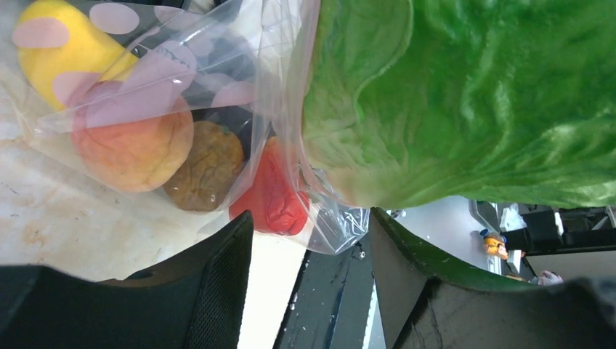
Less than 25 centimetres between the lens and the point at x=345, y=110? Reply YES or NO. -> YES
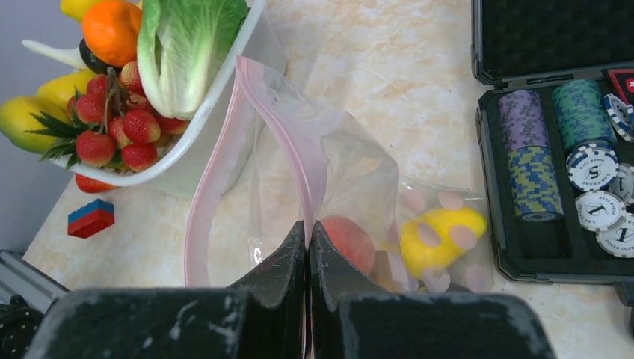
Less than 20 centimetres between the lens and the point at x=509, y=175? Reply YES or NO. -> NO
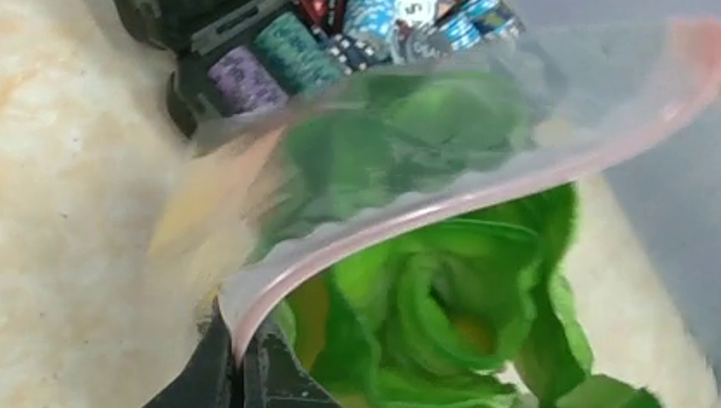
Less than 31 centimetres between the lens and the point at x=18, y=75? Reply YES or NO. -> NO
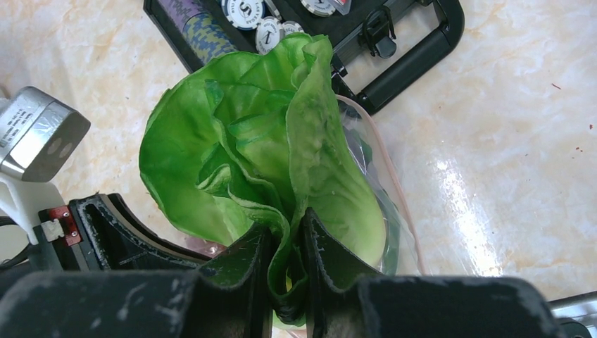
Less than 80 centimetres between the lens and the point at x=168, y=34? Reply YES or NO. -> YES
